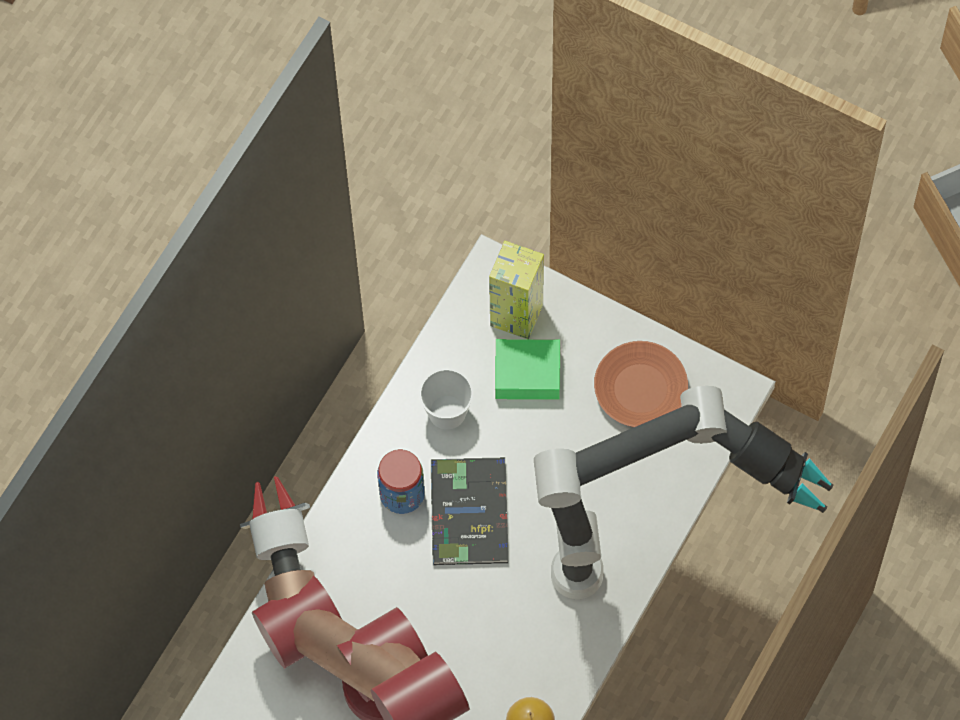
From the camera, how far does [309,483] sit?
230.93 inches

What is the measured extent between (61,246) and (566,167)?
106.7cm

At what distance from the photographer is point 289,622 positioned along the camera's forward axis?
4.884m

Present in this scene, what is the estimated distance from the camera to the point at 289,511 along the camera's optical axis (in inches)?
194.87

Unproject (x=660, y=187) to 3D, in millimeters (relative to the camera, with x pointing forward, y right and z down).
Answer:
(5414, 299, -286)

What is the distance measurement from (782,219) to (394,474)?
788 millimetres

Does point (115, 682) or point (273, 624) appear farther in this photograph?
point (115, 682)

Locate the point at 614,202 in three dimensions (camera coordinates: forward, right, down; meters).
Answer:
(5.558, 0.229, -0.268)

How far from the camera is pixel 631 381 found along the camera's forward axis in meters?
5.176

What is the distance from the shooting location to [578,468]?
4.658 meters

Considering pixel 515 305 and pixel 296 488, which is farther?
pixel 296 488

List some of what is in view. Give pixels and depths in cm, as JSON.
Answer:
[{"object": "jar", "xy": [401, 481], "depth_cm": 500.3}, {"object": "cup", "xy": [446, 397], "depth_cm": 516.9}]

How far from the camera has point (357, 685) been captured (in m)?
4.780

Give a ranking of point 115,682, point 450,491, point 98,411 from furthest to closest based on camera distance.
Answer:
point 115,682 → point 450,491 → point 98,411

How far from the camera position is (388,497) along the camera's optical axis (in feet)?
16.532

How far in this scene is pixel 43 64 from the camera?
621.3 cm

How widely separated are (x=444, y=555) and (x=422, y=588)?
0.201 ft

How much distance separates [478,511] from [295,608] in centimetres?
36.0
